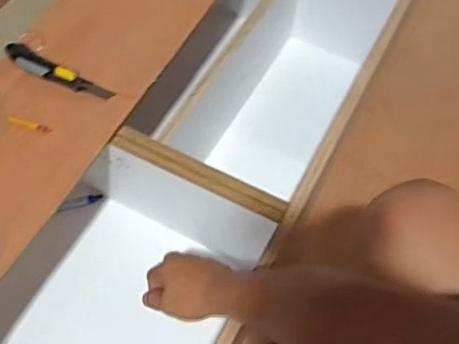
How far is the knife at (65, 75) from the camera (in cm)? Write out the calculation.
Opposite edges: (6, 46), (107, 100)
Real size across the view ≈ 17.4 cm
Size in pixels = √((107 − 6)² + (100 − 46)²) = 115 px
Focal length ≈ 520 px
Distance = focal length × real size ÷ size in pixels = 520 × 17.4 ÷ 115 = 78.7 cm
